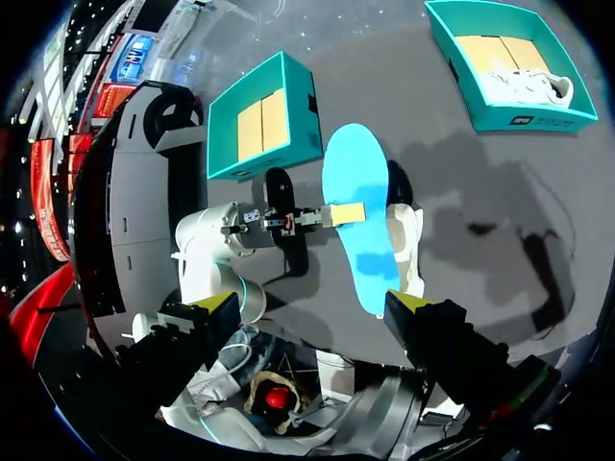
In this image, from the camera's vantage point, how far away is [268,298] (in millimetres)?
703

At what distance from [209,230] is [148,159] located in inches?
96.30

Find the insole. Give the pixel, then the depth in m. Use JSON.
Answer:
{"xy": [374, 238], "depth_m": 0.237}

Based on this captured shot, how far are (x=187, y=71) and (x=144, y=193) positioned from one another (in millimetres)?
3201

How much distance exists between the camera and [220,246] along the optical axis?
308mm

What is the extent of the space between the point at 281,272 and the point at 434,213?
1.610 feet

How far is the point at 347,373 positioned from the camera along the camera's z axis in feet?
2.599

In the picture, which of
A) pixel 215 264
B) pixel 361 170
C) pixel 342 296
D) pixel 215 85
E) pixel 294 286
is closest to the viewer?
pixel 361 170

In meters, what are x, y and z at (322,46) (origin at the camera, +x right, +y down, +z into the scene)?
(0.034, -0.568, 0.481)

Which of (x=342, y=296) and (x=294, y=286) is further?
(x=294, y=286)

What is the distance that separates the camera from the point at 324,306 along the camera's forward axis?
0.570 metres

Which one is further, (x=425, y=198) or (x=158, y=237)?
(x=158, y=237)

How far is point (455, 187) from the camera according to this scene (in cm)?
35.7

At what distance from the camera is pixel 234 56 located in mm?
1920

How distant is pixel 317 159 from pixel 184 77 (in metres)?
4.754

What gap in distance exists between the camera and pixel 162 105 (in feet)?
5.937

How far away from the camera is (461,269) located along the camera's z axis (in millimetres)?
358

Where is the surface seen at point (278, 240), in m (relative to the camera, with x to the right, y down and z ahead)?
(-0.045, 0.025, 0.268)
